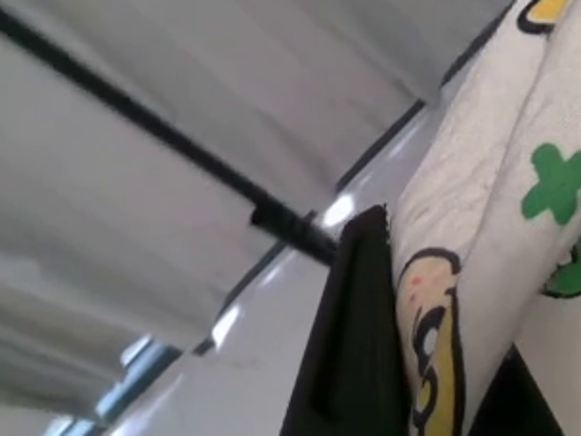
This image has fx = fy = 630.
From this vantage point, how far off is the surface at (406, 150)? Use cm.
162.8
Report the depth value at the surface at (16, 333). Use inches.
63.9
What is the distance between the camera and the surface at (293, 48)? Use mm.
1485
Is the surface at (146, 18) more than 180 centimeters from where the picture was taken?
No.
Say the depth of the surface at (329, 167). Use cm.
168.2
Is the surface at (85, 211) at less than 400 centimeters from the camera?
Yes.
